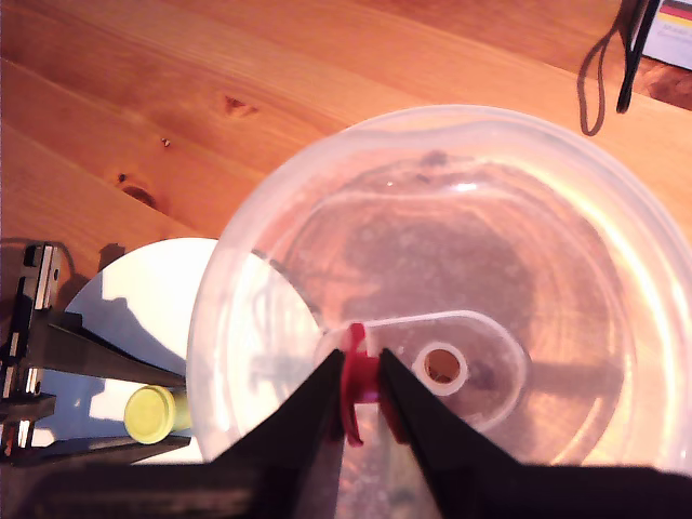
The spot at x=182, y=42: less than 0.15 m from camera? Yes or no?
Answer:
No.
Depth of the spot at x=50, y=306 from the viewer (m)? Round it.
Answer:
0.27
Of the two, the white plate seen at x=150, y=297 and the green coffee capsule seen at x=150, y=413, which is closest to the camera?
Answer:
green coffee capsule
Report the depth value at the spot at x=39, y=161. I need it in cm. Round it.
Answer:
38
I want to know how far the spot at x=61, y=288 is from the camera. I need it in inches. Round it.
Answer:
14
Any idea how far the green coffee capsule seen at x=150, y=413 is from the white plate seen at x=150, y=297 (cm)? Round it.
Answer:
8
